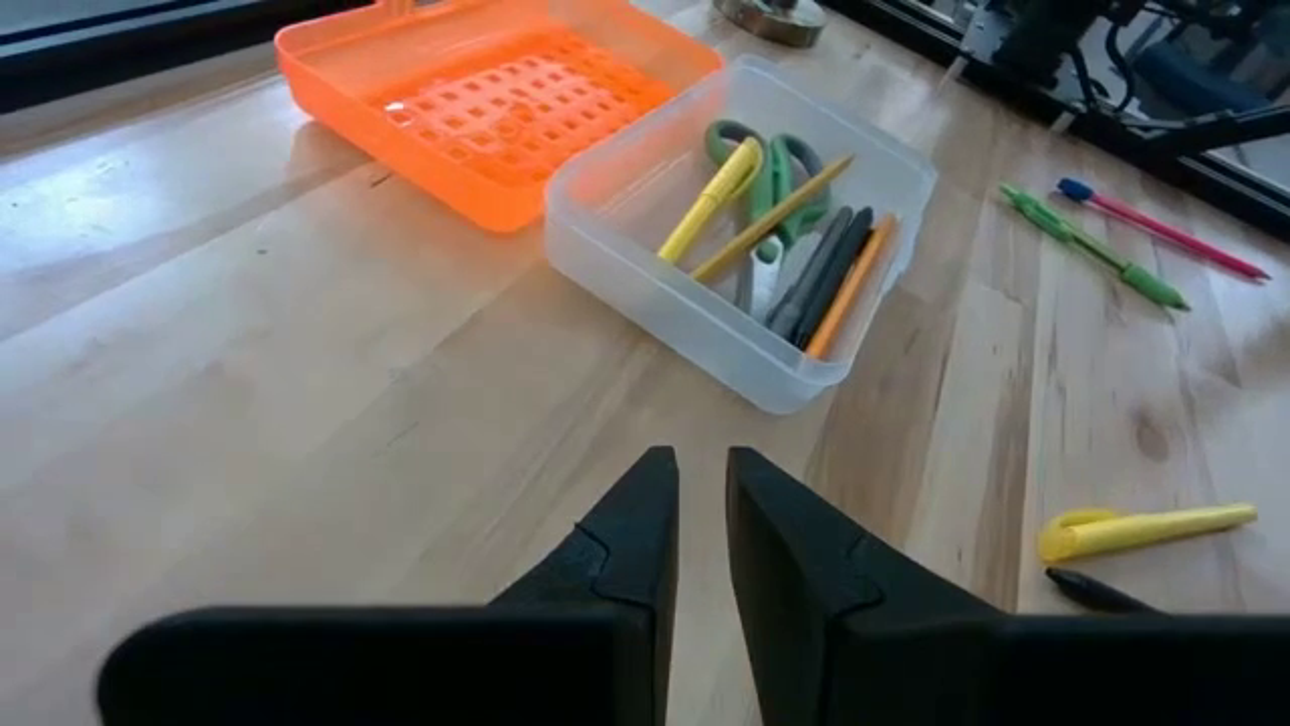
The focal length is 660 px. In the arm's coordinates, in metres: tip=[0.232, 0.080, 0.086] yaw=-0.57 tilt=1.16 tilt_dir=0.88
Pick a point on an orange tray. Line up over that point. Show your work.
Orange tray: at (472, 87)
Spot straight below the gripper: (592, 680)
Gap right in the image ~ -0.087 m
Gap up in the image ~ 0.277 m
Image right, in the arm's axes = (cos(yaw), sin(yaw)) = (cos(-0.57), sin(-0.57)) = (0.842, -0.540)
Image up, in the arm's axes = (-sin(yaw), cos(yaw)) = (0.540, 0.842)
Move = gap right * image right + gap up * image up = -0.087 * (0.842, -0.540) + 0.277 * (0.540, 0.842) = (0.076, 0.280) m
Target = tip + move = (0.232, 0.080) + (0.076, 0.280) = (0.308, 0.360) m
Length of the move = sqrt(0.076**2 + 0.280**2) = 0.290 m
Lined up to begin with (within 0.02 m)? 0.290 >= 0.02, so no
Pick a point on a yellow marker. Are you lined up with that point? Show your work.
Yellow marker: at (1085, 533)
Spot straight below the gripper: (592, 680)
Gap right in the image ~ 0.189 m
Gap up in the image ~ 0.070 m
Image right, in the arm's axes = (cos(yaw), sin(yaw)) = (cos(-0.57), sin(-0.57)) = (0.842, -0.540)
Image up, in the arm's axes = (-sin(yaw), cos(yaw)) = (0.540, 0.842)
Move = gap right * image right + gap up * image up = 0.189 * (0.842, -0.540) + 0.070 * (0.540, 0.842) = (0.197, -0.043) m
Target = tip + move = (0.232, 0.080) + (0.197, -0.043) = (0.429, 0.037) m
Length of the move = sqrt(0.197**2 + (-0.043)**2) = 0.202 m
Lined up (within 0.02 m)? 0.202 >= 0.02, so no
